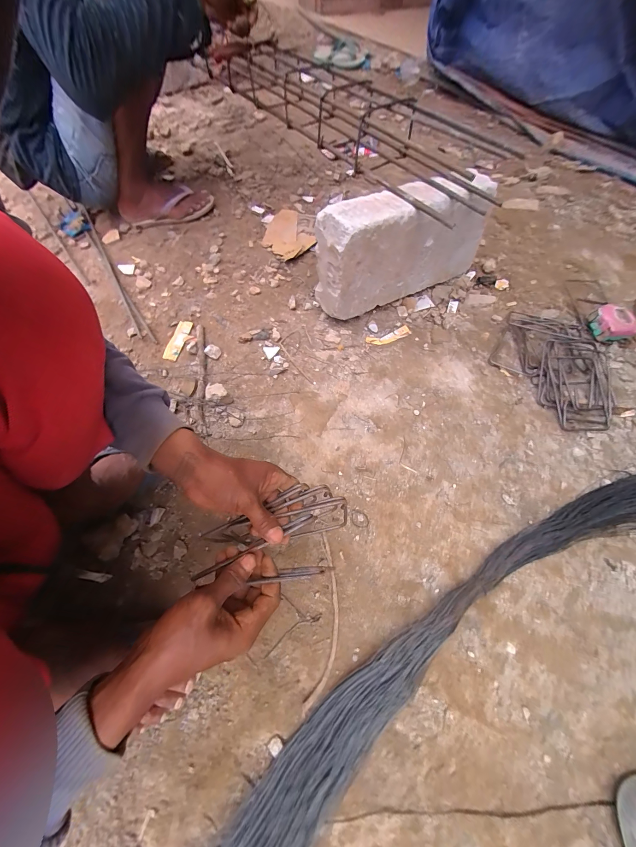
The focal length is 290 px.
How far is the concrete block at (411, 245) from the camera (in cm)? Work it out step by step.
Opposite edges: (316, 253), (491, 206)
Physical span ≈ 39.0 cm
Apparent span = √((491 − 316)² + (253 − 206)²) = 181 px
Distance = focal length × physical span / apparent span = 290 × 39.0 / 181 = 62.5 cm
